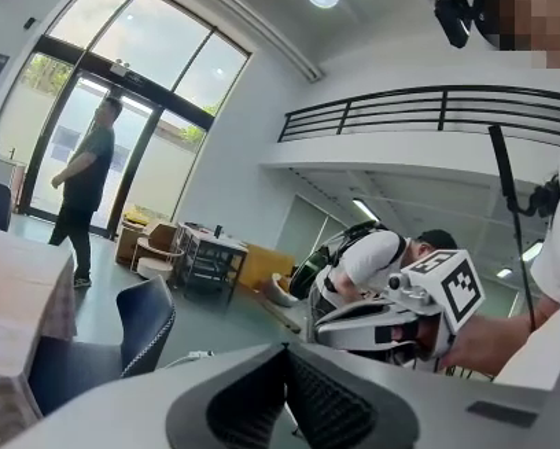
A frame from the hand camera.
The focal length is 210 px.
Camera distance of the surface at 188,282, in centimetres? ~241.7 centimetres
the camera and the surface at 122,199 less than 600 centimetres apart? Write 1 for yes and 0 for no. 1
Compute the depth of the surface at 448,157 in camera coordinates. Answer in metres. ~1.764 metres
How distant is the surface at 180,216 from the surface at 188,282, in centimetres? ~161.4 centimetres
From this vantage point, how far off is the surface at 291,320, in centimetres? ~336.5 centimetres
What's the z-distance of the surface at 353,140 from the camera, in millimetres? ~2713 millimetres
